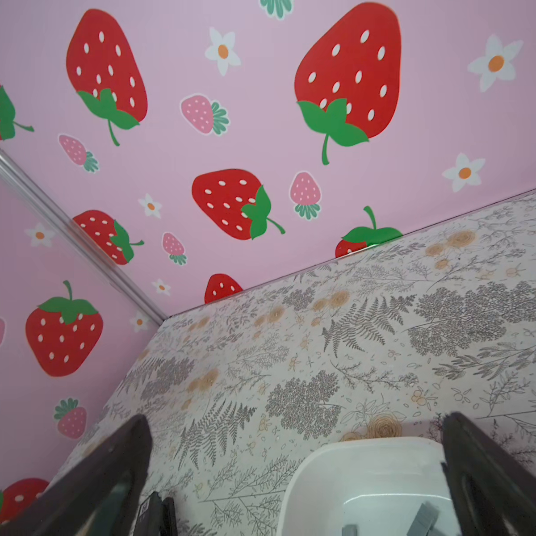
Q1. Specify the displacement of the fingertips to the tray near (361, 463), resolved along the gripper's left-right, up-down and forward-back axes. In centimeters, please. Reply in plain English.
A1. To get to the tray near (361, 463): 6.0 centimeters right, 18.7 centimeters down and 10.2 centimeters forward.

